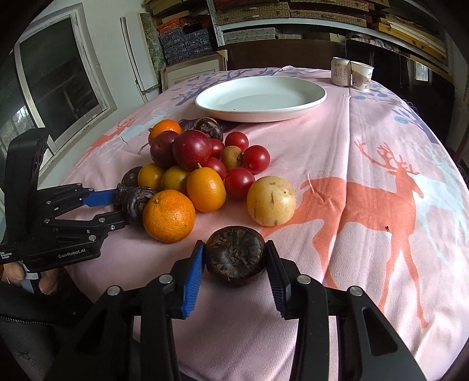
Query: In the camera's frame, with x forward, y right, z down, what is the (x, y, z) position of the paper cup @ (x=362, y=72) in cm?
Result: [30.8, 34.9, -35.2]
